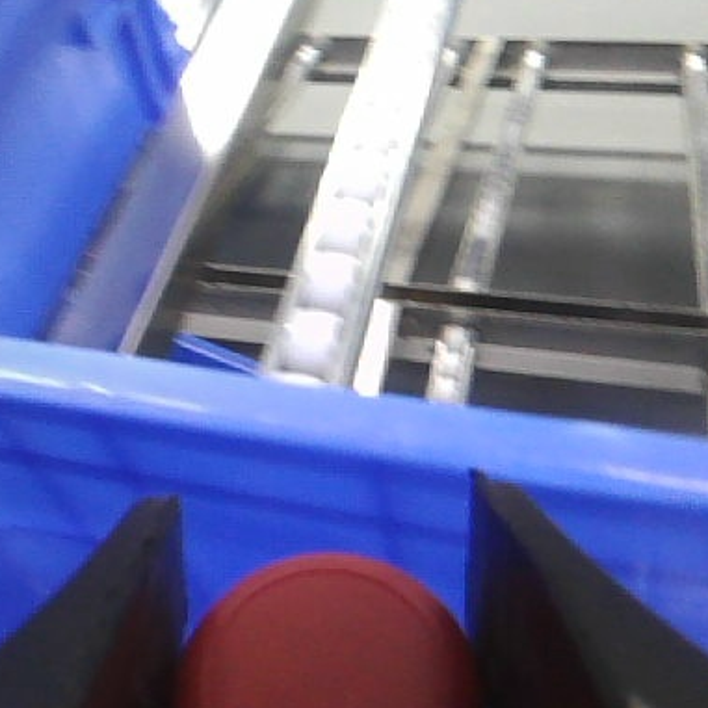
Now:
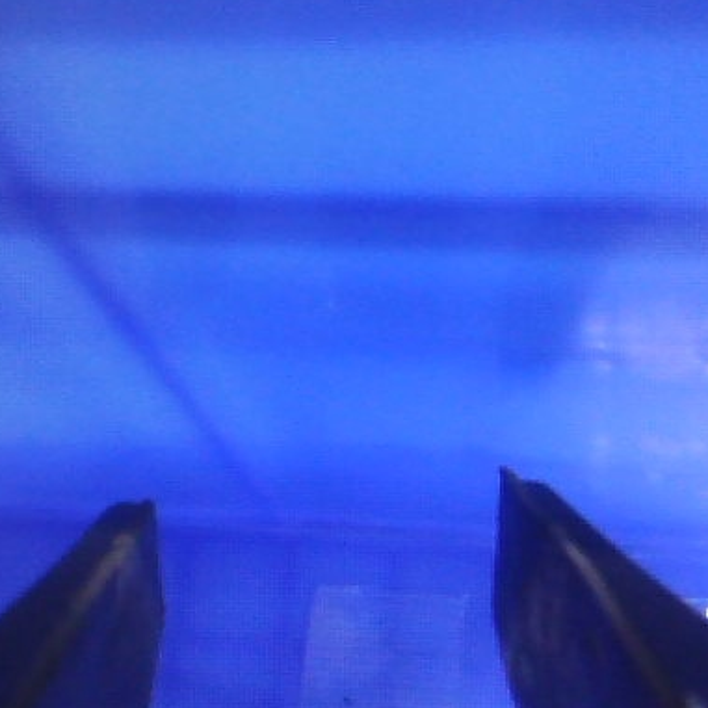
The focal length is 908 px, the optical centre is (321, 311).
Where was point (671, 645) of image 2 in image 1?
on the gripper
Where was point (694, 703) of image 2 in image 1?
on the gripper
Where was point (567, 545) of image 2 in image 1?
on the gripper
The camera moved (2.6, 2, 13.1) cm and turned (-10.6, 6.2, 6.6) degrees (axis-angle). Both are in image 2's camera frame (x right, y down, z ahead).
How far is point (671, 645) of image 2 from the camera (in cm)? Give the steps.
Same point in image 1: it moves with the camera, so can't triangulate
Depth by eye ≈ 7.8 cm
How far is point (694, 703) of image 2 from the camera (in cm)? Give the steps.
Same point in image 1: it moves with the camera, so can't triangulate
Depth by eye ≈ 7.2 cm
